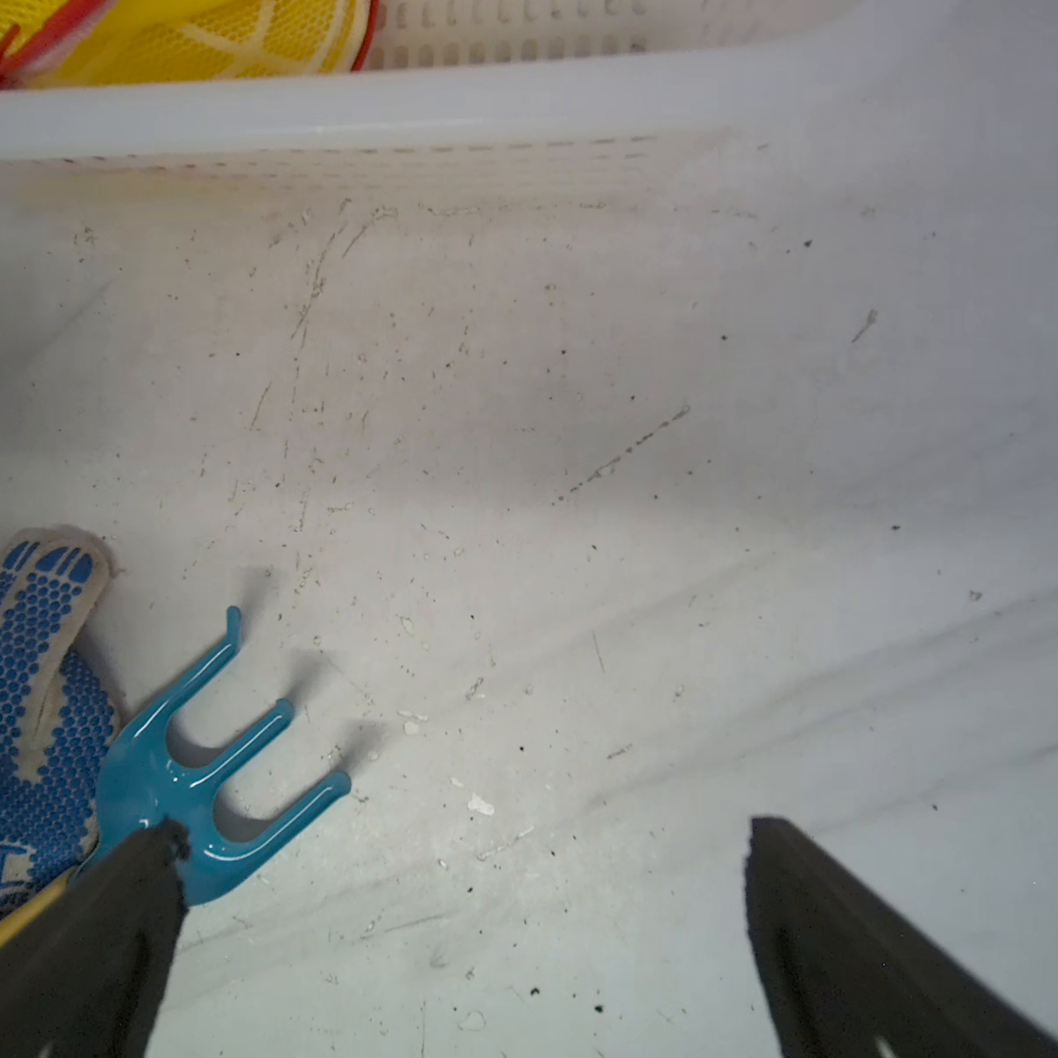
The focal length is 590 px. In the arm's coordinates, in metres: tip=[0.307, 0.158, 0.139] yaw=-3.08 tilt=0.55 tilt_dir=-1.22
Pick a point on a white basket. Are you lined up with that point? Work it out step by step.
White basket: at (549, 97)
Going straight down, the gripper lands at: (515, 687)
Error right in the picture ~ 0.014 m
Error up in the picture ~ 0.129 m
Picture right, in the arm's axes = (cos(yaw), sin(yaw)) = (cos(-3.08), sin(-3.08)) = (-0.998, -0.062)
Picture up, in the arm's axes = (-sin(yaw), cos(yaw)) = (0.062, -0.998)
Move = error right * picture right + error up * picture up = 0.014 * (-0.998, -0.062) + 0.129 * (0.062, -0.998) = (-0.006, -0.130) m
Goal = tip + move = (0.307, 0.158) + (-0.006, -0.130) = (0.301, 0.028) m
Distance to move = sqrt((-0.006)**2 + (-0.130)**2) = 0.130 m
Lined up (within 0.02 m)? 0.130 >= 0.02, so no
